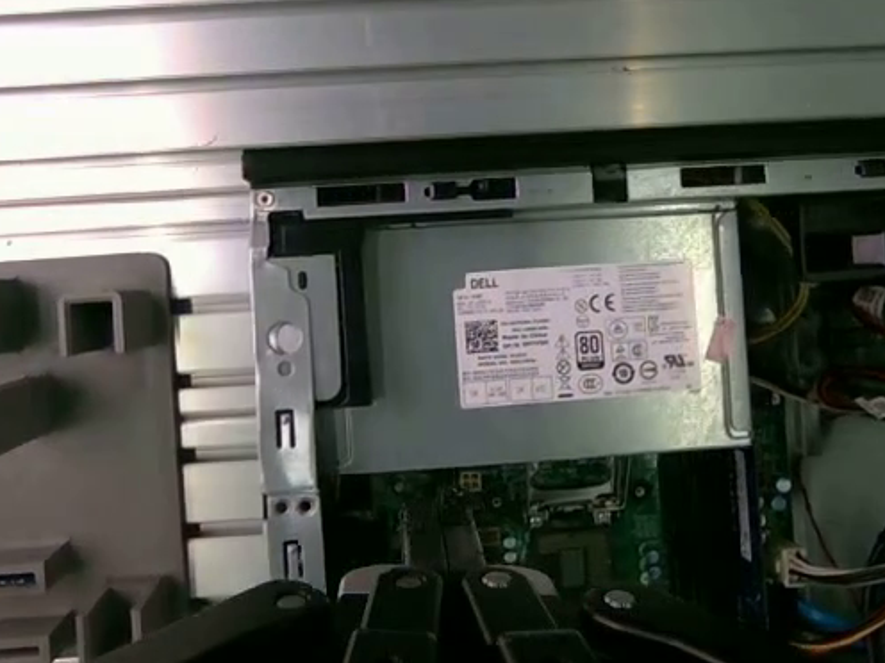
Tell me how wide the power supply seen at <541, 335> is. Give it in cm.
Just about 7.8 centimeters.

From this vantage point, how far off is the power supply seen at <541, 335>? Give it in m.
Around 0.224 meters.

